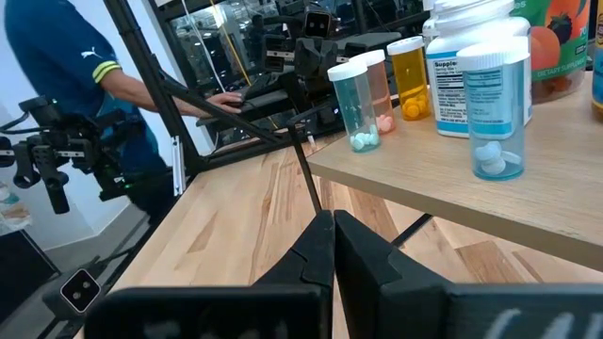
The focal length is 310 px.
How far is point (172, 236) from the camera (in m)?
0.526
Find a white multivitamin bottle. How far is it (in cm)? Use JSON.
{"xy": [474, 22], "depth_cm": 16.3}
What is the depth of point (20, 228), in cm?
230.6
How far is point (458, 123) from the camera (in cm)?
19.9
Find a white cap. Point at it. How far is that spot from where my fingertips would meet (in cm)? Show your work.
Where the fingertips would meet: pixel (337, 221), depth: about 10.9 cm
White cap: pixel (352, 69), depth: about 21.6 cm
Forward = object depth - fingertip depth = 21.6 - 10.9 = 10.7 cm
Right of the fingertips: about 2.1 cm
Down from the fingertips: about -8.9 cm
Distance = sqrt(forward^2 + right^2 + down^2) = sqrt(10.7^2 + 2.1^2 + (-8.9)^2) = 14.1 cm
